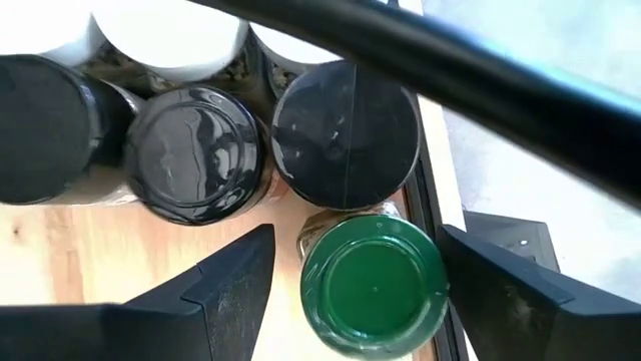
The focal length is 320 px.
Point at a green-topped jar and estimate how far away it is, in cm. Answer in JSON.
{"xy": [373, 286], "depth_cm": 9.1}
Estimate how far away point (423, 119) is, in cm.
23.9
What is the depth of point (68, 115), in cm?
9.1
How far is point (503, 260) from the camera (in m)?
0.076
